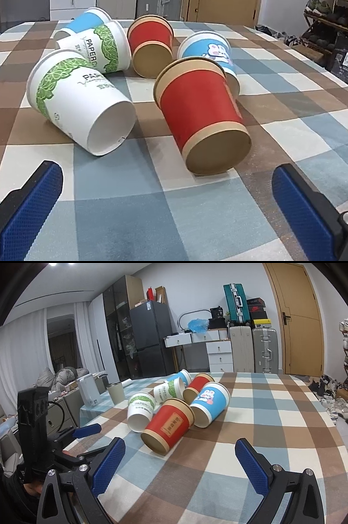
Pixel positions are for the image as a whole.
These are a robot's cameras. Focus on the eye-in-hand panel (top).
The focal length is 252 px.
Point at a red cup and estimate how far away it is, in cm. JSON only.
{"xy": [202, 116], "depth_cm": 18.5}
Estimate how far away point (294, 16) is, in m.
2.470
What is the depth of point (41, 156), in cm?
20.1
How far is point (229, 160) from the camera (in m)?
0.193
